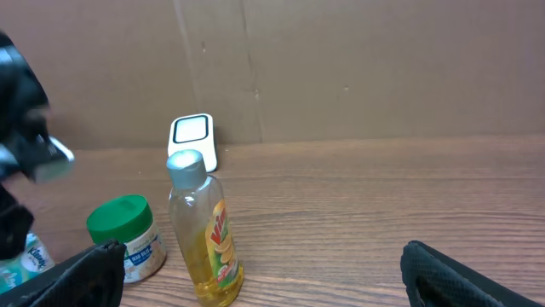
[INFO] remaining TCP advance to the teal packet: 6.0 in
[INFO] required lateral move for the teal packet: left
